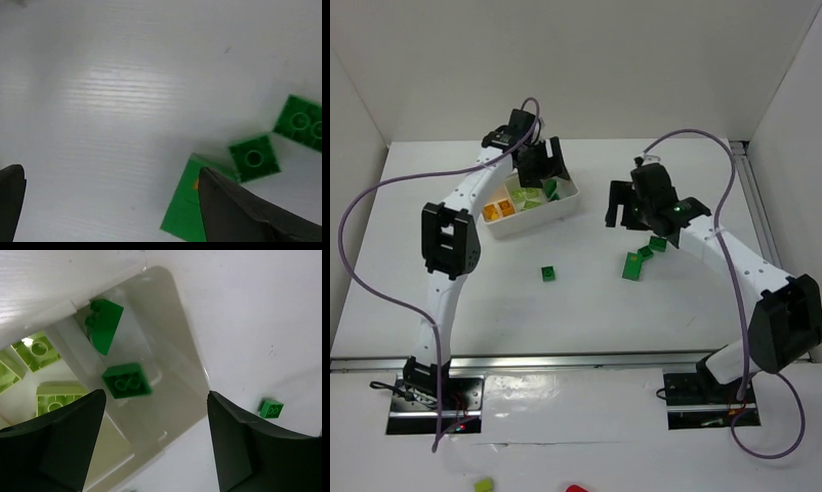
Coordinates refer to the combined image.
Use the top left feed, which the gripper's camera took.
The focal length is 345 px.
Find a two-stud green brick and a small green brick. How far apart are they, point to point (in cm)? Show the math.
Two-stud green brick: pixel (312, 123), depth ≈ 25.2 cm
Small green brick: pixel (255, 157), depth ≈ 26.6 cm
Gap in the image plane ≈ 4.6 cm
Depth gap = 26.6 - 25.2 = 1.4 cm
Distance = sqrt(gap in the image plane^2 + depth gap^2) = sqrt(4.6^2 + 1.4^2) = 4.8 cm
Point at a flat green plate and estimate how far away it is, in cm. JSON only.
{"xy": [185, 204], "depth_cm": 27.2}
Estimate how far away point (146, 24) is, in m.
0.30
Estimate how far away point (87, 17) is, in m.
0.31
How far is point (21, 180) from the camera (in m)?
0.15
